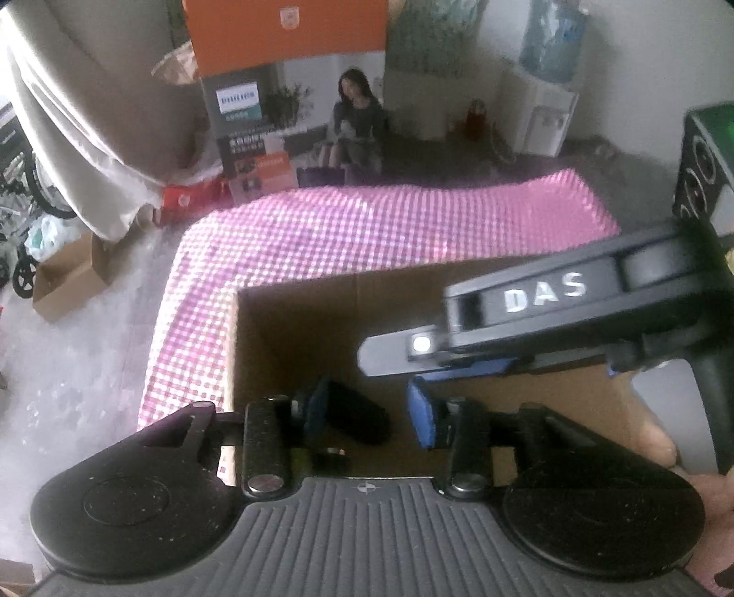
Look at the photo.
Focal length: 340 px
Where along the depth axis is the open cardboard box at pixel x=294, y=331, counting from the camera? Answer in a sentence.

The depth of the open cardboard box at pixel x=294, y=331 is 0.206m.

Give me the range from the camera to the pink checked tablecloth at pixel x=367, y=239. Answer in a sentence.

The depth of the pink checked tablecloth at pixel x=367, y=239 is 0.338m.

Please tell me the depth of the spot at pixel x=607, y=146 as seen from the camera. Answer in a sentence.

The distance from the camera to the spot at pixel x=607, y=146 is 1.344m.

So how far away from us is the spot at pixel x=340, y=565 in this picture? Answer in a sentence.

From the lens, the spot at pixel x=340, y=565 is about 0.039m away.

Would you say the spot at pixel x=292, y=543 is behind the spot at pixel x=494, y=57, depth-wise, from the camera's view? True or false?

False

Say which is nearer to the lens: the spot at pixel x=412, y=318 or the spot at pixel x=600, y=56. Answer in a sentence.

Of the spot at pixel x=412, y=318 and the spot at pixel x=600, y=56, the one in front from the camera's view is the spot at pixel x=412, y=318.

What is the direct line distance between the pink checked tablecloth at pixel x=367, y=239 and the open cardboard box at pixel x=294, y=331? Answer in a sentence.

A straight line from the pink checked tablecloth at pixel x=367, y=239 to the open cardboard box at pixel x=294, y=331 would be 0.161m long.

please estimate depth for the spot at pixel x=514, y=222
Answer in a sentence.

Relative to the camera, the spot at pixel x=514, y=222 sits at a depth of 0.347m.

